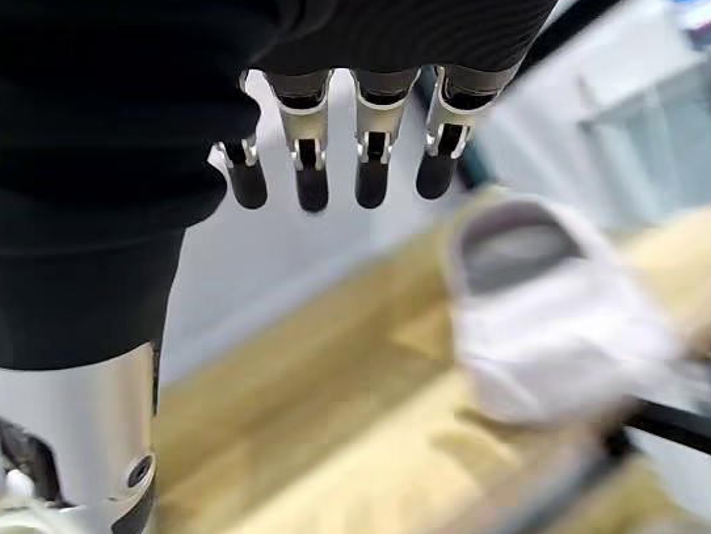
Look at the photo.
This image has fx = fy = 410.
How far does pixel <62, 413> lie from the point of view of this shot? 6.7 cm.
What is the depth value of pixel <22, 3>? 3.8 cm.
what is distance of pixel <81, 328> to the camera 6.1 cm.
